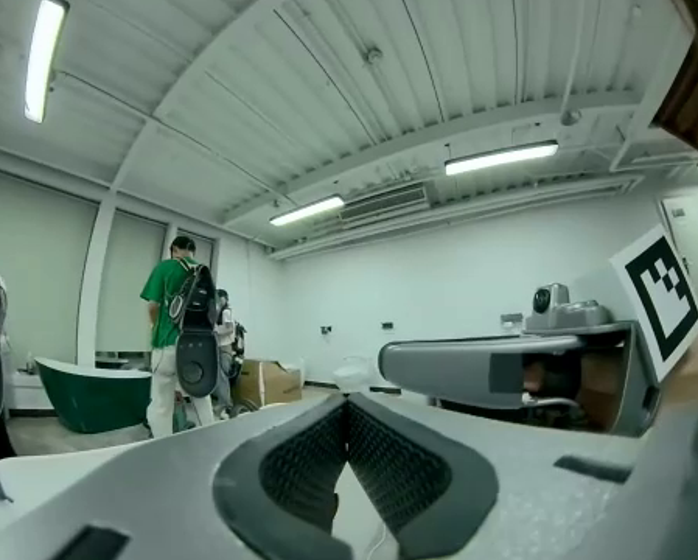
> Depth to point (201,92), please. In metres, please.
about 1.44 m
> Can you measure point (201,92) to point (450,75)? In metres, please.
about 2.05 m
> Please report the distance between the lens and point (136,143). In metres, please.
about 1.58 m
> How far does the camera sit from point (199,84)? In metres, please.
about 1.36 m
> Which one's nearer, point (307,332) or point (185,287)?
point (185,287)
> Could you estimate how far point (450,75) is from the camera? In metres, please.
about 1.48 m
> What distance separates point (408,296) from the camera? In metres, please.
about 3.62 m
